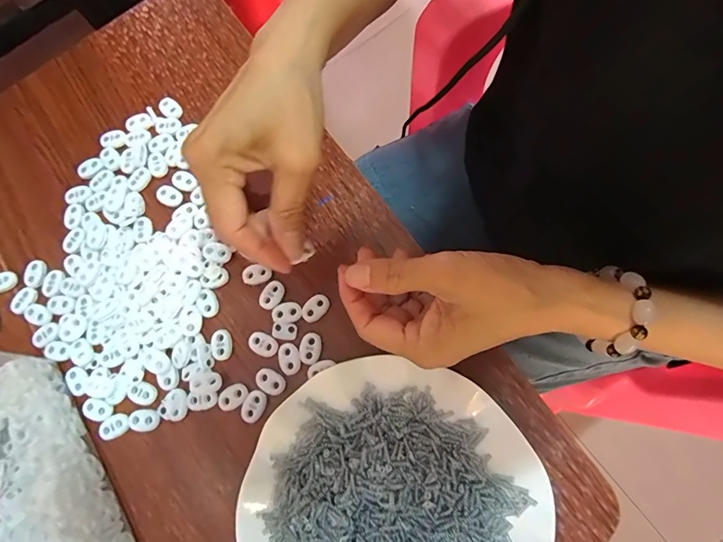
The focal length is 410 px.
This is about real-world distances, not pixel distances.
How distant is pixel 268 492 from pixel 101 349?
6.76 inches

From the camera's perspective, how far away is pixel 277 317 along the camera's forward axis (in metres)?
0.31

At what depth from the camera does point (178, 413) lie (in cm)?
30.4

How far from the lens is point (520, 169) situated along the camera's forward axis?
36.4 centimetres

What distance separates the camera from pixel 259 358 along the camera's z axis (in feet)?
1.01

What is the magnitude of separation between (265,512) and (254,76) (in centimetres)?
26.5

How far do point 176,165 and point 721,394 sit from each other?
50.5cm

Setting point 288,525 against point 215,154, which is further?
point 288,525

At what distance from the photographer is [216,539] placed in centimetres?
28.7

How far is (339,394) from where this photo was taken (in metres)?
0.28

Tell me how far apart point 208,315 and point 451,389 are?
0.617 ft

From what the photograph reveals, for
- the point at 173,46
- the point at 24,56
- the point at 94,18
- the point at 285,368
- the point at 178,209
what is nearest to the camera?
the point at 285,368

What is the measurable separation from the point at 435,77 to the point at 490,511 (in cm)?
39.8

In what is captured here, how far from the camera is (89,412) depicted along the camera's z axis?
308 millimetres

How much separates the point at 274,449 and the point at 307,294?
0.11 meters

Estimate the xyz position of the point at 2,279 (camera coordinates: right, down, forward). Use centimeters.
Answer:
(-29.5, 0.7, 33.9)

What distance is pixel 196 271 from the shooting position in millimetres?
318

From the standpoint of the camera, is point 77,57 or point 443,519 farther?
point 77,57

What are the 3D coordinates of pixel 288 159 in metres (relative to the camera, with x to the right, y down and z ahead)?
(-0.041, -0.063, 0.231)

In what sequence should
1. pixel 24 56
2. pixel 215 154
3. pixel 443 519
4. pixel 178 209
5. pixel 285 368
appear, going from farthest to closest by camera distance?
pixel 24 56
pixel 178 209
pixel 285 368
pixel 443 519
pixel 215 154

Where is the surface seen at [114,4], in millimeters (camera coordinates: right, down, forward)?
(-401, -432, 668)

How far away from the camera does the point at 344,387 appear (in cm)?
28.2

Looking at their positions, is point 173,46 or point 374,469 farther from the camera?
point 173,46
